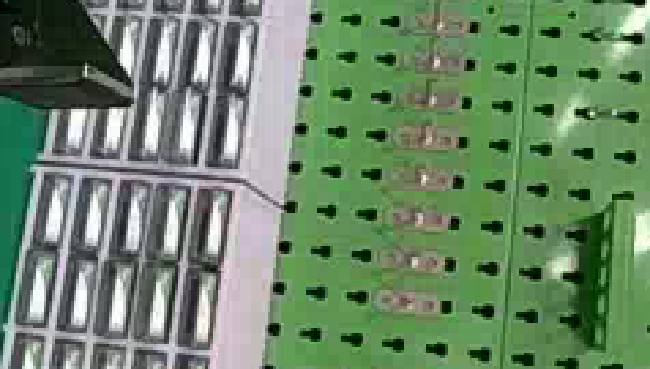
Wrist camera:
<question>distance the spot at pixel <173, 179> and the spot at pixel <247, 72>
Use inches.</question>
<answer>About 5.0 inches, straight-line.</answer>
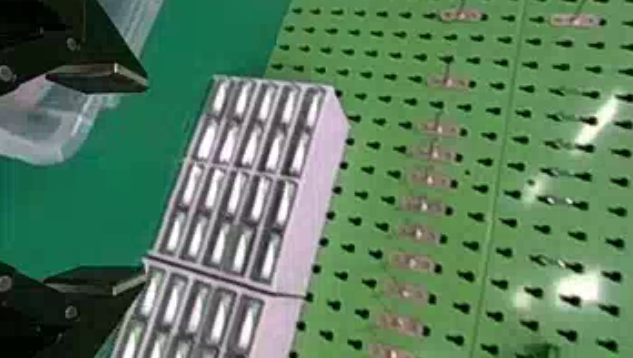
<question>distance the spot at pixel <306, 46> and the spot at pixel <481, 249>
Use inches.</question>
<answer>About 21.3 inches, straight-line.</answer>
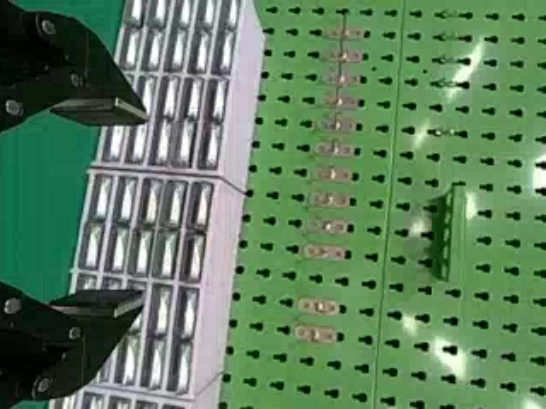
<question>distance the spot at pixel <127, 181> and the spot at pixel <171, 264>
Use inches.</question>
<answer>About 6.1 inches, straight-line.</answer>
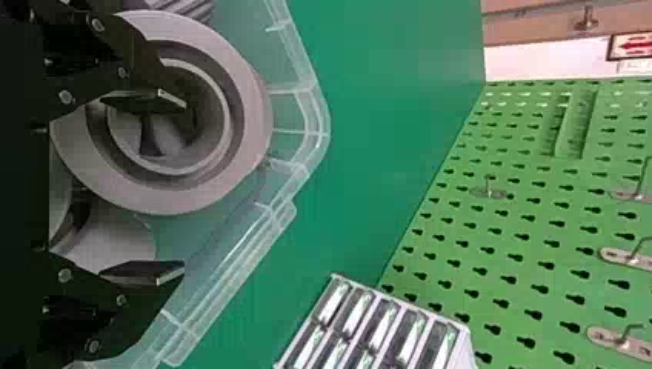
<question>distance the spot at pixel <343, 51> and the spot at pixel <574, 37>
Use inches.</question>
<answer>About 56.9 inches, straight-line.</answer>
